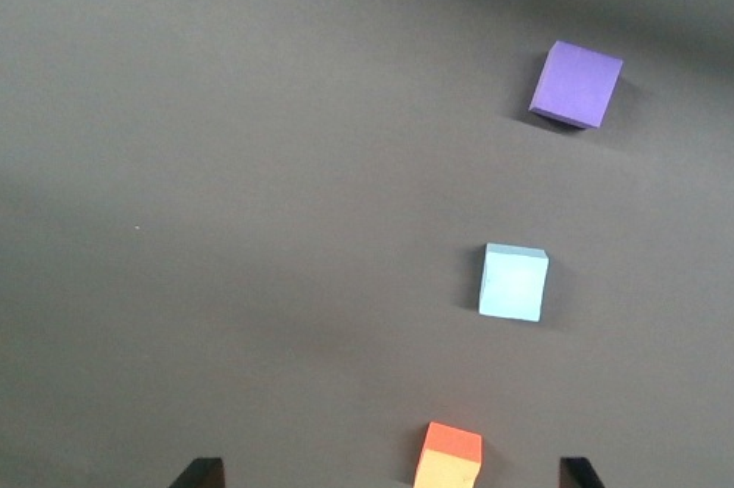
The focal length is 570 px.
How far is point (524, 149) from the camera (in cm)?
57.9
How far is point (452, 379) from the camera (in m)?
0.64
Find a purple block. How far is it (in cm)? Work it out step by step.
Pixel: (580, 77)
Edge pixels: (564, 121), (588, 50)
Apparent size = √((588 - 564)² + (121 - 50)²) = 75 px
Physical size ≈ 6.4 cm
Distance from the camera = focal length · physical size / apparent size = 570 · 6.4 / 75 = 48.6 cm
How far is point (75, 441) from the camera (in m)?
0.71
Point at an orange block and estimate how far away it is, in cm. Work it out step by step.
Pixel: (449, 465)
Edge pixels: (419, 459), (475, 475)
Apparent size = √((475 - 419)² + (475 - 459)²) = 58 px
Physical size ≈ 6.2 cm
Distance from the camera = focal length · physical size / apparent size = 570 · 6.2 / 58 = 60.9 cm
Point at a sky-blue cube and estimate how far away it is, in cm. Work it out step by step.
Pixel: (514, 268)
Edge pixels: (508, 318), (518, 247)
Apparent size = √((518 - 508)² + (318 - 247)²) = 72 px
Physical size ≈ 7.0 cm
Distance from the camera = focal length · physical size / apparent size = 570 · 7.0 / 72 = 55.4 cm
